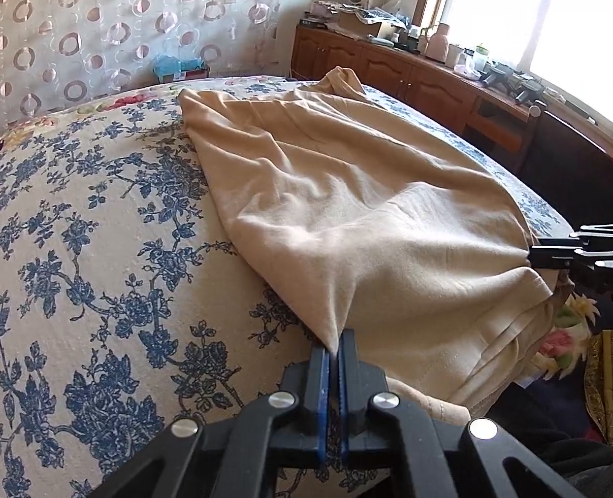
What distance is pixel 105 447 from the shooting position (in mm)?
96

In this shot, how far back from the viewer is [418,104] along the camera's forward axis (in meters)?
1.345

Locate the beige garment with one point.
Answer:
(364, 206)

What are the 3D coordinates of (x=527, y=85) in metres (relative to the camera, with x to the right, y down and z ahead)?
(0.954, -0.745, 0.988)

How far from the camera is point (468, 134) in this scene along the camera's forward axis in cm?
119.7

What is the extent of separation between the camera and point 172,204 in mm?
212

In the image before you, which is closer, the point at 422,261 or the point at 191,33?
the point at 422,261

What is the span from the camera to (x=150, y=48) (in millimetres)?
1466

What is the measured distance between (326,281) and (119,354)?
4.31 inches

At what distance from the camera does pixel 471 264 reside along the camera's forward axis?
171mm

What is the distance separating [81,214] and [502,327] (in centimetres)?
30.0

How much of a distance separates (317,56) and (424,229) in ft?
6.834

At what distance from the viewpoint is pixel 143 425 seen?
4.25 inches

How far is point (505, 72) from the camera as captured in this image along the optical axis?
109.4cm

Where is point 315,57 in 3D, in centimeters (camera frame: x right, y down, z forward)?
(3.4, -130.0, 184.2)

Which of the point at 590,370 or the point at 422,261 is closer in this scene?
the point at 422,261

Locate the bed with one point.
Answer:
(60, 246)

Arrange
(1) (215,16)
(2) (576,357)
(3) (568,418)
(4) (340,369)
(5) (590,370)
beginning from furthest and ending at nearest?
(1) (215,16) > (2) (576,357) > (5) (590,370) > (3) (568,418) > (4) (340,369)

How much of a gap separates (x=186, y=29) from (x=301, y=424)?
2168 mm
